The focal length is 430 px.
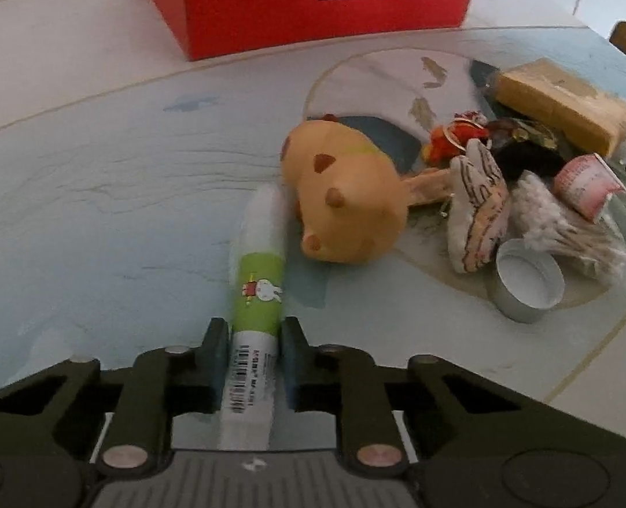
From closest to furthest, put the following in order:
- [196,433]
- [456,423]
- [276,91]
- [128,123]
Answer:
[456,423] < [196,433] < [128,123] < [276,91]

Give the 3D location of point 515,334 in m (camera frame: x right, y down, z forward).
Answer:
(0.096, 0.038, 0.186)

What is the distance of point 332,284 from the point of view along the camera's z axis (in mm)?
191

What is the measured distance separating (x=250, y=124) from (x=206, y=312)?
12.5 centimetres

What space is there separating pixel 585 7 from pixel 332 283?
2259 mm

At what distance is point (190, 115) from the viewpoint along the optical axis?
9.79 inches

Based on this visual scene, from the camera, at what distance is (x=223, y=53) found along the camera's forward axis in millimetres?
291

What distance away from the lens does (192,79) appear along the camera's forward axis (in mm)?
271

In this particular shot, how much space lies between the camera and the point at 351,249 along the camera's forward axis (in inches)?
6.83

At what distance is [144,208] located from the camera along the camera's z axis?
0.203 metres

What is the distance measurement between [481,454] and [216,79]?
0.277m

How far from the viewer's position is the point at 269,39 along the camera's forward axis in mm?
300

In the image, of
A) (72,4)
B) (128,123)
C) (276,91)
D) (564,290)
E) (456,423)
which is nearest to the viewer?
(456,423)

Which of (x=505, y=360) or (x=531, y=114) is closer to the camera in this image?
(x=505, y=360)

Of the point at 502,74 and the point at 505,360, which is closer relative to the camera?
the point at 505,360

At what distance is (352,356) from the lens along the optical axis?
105 mm

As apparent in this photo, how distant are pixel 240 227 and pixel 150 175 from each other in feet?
0.227

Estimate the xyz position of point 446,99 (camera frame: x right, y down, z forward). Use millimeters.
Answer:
(100, -110, 292)

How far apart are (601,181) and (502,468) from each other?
0.190 metres

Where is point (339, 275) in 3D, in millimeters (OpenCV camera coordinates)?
(12, 10, 194)

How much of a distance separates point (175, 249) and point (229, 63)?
166 mm

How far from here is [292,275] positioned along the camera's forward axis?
0.626ft

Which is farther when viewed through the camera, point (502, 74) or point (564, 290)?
point (502, 74)
